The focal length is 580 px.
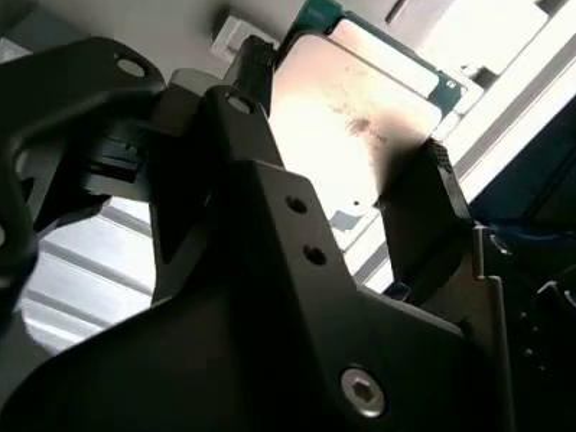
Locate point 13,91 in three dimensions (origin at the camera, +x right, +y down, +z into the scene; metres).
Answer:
(-0.042, -0.019, 0.088)

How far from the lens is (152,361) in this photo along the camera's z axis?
0.220 ft

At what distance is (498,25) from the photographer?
245mm

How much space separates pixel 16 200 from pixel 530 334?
0.083m

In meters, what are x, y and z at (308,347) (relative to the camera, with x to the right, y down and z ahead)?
(0.002, 0.016, 0.068)

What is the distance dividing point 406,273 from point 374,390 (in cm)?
7.7

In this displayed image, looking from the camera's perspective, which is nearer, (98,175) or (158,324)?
(158,324)

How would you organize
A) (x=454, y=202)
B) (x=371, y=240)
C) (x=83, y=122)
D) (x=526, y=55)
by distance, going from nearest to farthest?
(x=83, y=122), (x=454, y=202), (x=526, y=55), (x=371, y=240)

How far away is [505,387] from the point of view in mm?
82

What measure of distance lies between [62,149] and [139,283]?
0.797 ft

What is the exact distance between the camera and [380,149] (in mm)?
153

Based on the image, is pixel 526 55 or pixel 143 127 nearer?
pixel 143 127

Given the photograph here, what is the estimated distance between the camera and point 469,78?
259 mm

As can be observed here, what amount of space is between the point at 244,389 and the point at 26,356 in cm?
2.6

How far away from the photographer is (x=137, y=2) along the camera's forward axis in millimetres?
231

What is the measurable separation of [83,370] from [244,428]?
19 millimetres

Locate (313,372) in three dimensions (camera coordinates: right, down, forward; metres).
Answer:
(0.003, 0.018, 0.066)

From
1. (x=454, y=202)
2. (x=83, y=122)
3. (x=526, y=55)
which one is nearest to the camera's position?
(x=83, y=122)

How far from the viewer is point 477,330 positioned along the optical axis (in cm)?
10.0

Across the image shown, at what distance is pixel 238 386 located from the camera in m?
0.070

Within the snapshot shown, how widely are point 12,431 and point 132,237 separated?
10.18 inches

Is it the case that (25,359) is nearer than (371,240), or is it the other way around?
(25,359)

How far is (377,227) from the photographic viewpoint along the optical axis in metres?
0.307
